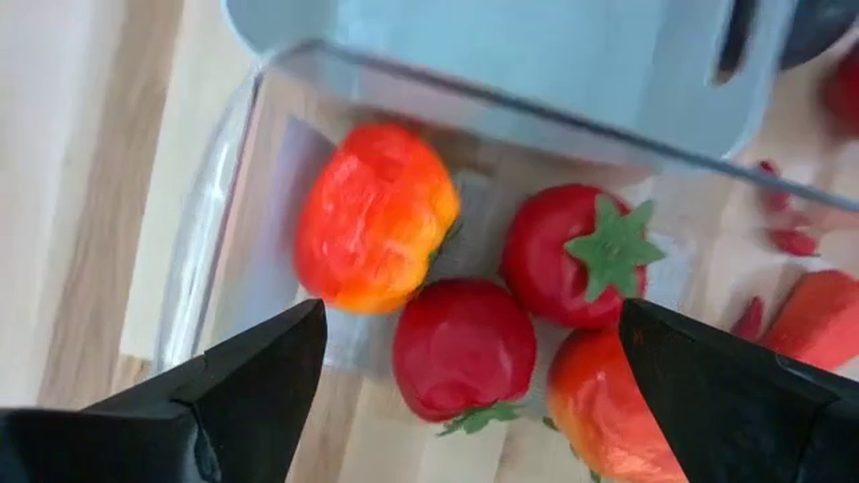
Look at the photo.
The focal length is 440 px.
- To place the red tomato at 463,337 at the green calyx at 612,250, which direction across the image would it travel, left or right?
- Right
- If the robot picked up the red tomato at 463,337, which way would it have to carry it in the image to reach the green calyx, down or up?
- Up
